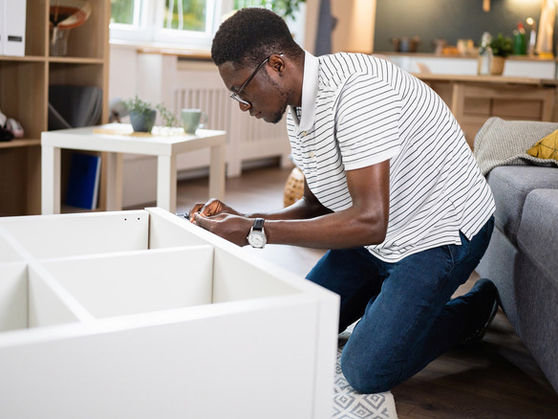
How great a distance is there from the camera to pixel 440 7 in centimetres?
783

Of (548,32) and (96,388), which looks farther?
(548,32)

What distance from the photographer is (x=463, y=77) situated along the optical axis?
4418mm

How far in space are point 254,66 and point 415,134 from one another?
419 mm

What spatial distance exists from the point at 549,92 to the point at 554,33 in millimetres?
3342

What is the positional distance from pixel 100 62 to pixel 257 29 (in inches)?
77.5

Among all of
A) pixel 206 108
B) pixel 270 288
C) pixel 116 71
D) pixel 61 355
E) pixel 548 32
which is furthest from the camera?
pixel 548 32

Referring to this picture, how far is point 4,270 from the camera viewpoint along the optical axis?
1.00 metres

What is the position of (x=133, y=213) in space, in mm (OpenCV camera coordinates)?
(-284, 8, 1347)

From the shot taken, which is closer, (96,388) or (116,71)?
(96,388)

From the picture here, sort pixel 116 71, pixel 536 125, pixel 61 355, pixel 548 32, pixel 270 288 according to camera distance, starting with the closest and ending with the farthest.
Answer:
pixel 61 355 → pixel 270 288 → pixel 536 125 → pixel 116 71 → pixel 548 32

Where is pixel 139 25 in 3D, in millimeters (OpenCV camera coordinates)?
(-928, -1228, 4624)

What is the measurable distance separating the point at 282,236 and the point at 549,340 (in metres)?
0.63

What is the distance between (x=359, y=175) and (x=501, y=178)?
90 centimetres

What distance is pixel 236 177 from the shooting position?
209 inches

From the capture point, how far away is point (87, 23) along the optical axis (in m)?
3.26

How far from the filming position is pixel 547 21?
7.18 meters

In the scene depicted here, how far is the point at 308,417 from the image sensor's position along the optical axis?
36.4 inches

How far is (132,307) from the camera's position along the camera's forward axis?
3.67 feet

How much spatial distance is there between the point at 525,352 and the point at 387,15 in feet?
22.0

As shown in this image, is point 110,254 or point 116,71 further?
point 116,71

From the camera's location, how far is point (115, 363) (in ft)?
2.48

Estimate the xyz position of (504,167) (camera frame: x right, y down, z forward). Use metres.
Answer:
(0.74, -0.14, 2.30)
